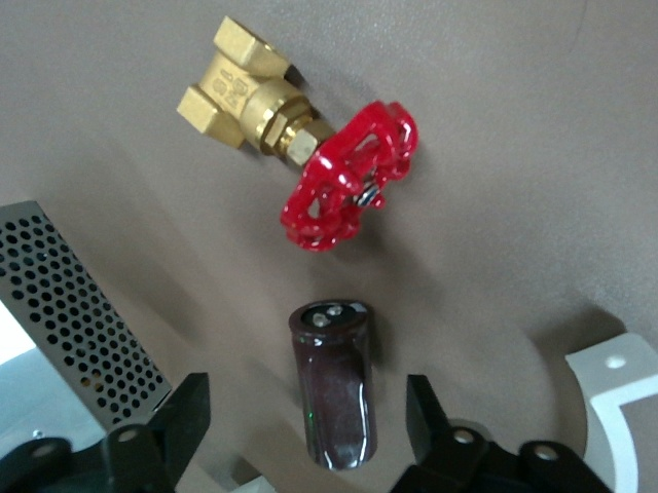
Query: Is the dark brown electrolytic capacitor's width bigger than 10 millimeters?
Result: Yes.
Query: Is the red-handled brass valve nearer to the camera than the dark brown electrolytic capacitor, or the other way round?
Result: red-handled brass valve
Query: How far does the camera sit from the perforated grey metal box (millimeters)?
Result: 166
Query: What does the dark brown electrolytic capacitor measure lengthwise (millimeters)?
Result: 65
